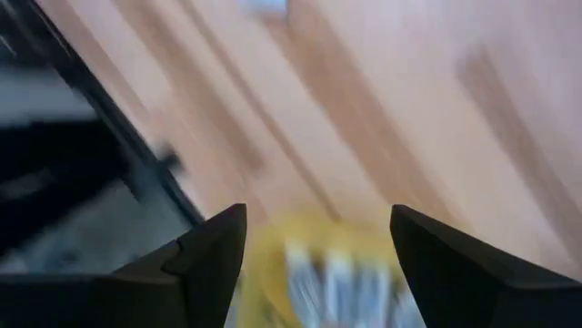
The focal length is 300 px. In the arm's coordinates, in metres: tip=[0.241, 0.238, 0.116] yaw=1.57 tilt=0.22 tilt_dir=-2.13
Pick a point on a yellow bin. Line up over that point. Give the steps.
Yellow bin: pixel (314, 230)
Where the gripper would land: (334, 149)
Error right in the image ≈ -0.015 m
Error up in the image ≈ -0.069 m
Image right, in the arm's axes = (cos(yaw), sin(yaw)) = (cos(1.57), sin(1.57)) = (0.001, 1.000)
Image up, in the arm's axes = (-sin(yaw), cos(yaw)) = (-1.000, 0.001)
Move = error right * image right + error up * image up = -0.015 * (0.001, 1.000) + (-0.069) * (-1.000, 0.001) = (0.069, -0.015) m
Target = tip + move = (0.241, 0.238) + (0.069, -0.015) = (0.310, 0.223) m
Distance to move = sqrt(0.069^2 + (-0.015)^2) = 0.071 m
Lined up to begin with (within 0.02 m)? 0.071 >= 0.02, so no
